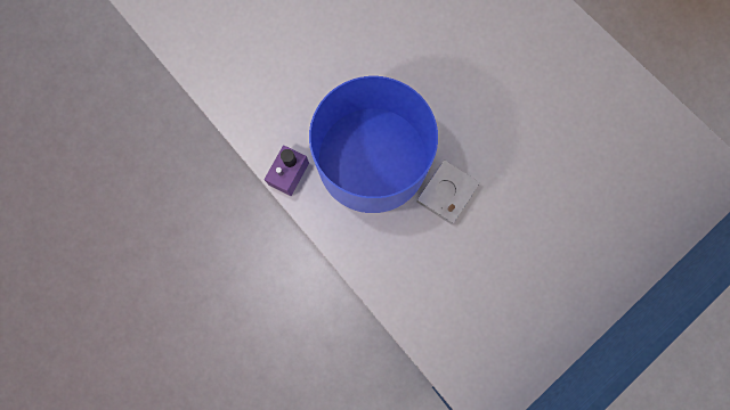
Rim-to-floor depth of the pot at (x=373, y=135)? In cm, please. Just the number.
15
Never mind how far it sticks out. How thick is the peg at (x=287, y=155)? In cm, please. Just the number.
3
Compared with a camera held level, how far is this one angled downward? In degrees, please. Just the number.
78
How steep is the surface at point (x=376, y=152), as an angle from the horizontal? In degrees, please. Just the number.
0
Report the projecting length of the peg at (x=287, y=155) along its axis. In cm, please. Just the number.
4
